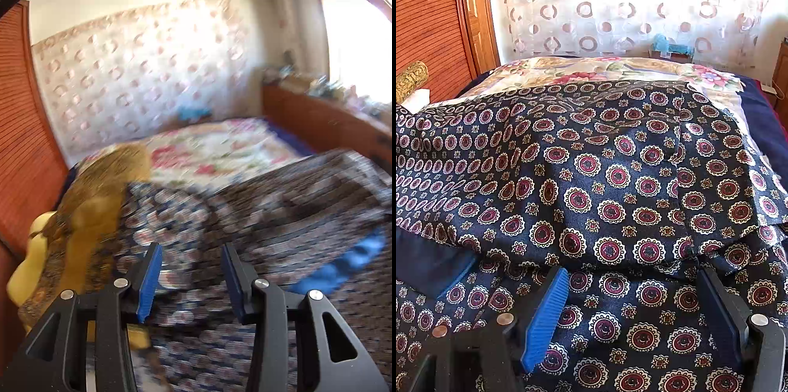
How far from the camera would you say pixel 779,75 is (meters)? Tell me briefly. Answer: Pixel 779,75 lies at roughly 1.24 m from the camera.
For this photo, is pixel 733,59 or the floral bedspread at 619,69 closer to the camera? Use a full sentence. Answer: The nearer to the camera, of pixel 733,59 and the floral bedspread at 619,69, is the floral bedspread at 619,69.
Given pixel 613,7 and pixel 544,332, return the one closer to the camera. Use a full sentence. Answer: Of pixel 613,7 and pixel 544,332, the one in front from the camera's view is pixel 544,332.
